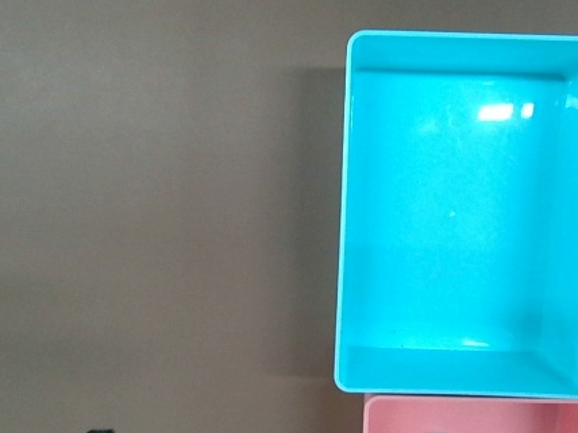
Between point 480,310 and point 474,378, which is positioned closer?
point 474,378

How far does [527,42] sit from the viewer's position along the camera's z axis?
0.446m

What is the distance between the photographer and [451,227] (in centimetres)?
55.8

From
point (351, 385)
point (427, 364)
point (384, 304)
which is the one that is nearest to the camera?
point (351, 385)

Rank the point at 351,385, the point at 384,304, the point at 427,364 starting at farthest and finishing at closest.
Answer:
the point at 384,304 > the point at 427,364 > the point at 351,385

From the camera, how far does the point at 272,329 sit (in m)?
0.577

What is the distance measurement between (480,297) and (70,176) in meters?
0.465

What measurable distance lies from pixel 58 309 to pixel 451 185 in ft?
1.492

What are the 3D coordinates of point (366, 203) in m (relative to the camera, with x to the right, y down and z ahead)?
(0.083, -0.014, 0.561)

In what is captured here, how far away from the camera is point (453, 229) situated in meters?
0.558

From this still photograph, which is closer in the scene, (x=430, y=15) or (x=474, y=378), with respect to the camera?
(x=474, y=378)

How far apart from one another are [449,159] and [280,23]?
0.225 meters

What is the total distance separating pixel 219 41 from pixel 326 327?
325mm

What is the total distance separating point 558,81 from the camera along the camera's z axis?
540 mm

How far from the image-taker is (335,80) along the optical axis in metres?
0.553

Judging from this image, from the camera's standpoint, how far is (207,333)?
58.1 cm

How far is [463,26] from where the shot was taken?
0.542m

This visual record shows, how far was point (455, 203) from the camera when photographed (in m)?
0.556

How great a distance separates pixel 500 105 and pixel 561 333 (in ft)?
0.802

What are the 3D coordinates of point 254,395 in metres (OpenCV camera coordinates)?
(-0.039, 0.205, 0.583)

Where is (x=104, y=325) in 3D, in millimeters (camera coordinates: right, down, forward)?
(-207, 124, 587)

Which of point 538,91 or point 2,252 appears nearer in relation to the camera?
point 538,91

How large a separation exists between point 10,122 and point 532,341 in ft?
2.028
